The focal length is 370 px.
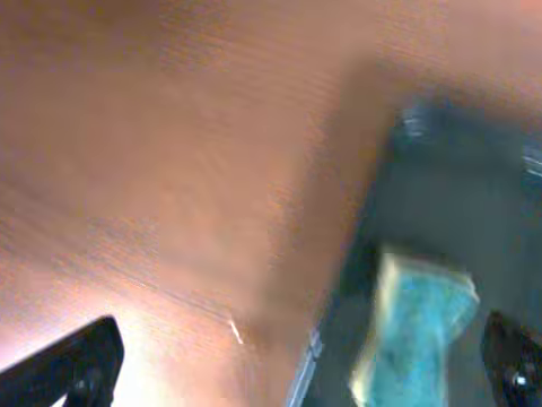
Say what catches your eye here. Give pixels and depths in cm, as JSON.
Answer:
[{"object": "blurred sponge", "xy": [417, 328], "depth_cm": 21.4}]

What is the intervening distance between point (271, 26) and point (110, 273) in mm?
211

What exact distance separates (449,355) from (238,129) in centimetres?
21.2

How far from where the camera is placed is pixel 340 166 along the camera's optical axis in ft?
0.827

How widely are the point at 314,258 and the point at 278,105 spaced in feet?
0.361

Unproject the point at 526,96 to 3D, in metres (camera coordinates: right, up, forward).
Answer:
(0.176, 0.074, 0.235)

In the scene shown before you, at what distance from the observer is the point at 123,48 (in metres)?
0.278

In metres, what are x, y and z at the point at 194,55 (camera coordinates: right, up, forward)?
(-0.054, 0.106, 0.270)

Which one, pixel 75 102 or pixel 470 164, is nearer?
pixel 470 164

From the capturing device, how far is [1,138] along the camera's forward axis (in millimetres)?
289

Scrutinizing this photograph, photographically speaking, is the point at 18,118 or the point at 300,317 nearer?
the point at 300,317

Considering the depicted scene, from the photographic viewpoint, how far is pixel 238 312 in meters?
0.259

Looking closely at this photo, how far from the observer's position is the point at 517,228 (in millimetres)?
231

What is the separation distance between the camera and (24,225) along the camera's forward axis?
0.284 meters

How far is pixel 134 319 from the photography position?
26.9 cm

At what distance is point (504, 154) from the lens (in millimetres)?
231

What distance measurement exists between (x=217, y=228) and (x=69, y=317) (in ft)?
0.412
